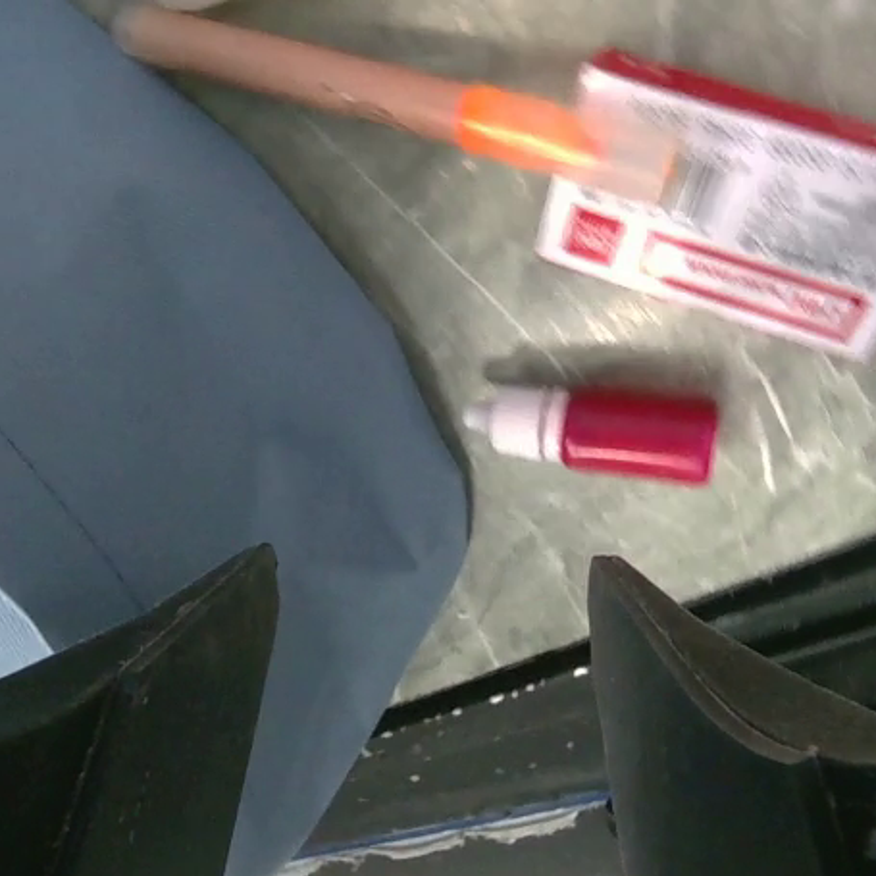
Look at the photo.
**I need the width of the small red bottle at (x=613, y=430). Tell me briefly.**
The small red bottle at (x=613, y=430) is roughly 20 millimeters across.

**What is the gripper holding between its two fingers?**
No object is gripped

**How long would the small red bottle at (x=613, y=430) be if I held it up to a ruler? Answer in a sentence.**
The overall length of the small red bottle at (x=613, y=430) works out to 58 millimeters.

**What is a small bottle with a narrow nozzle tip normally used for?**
Dispensing liquid in small amounts

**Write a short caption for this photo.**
Items on a scratched grey-green surface

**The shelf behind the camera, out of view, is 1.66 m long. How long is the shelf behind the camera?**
1.66 m

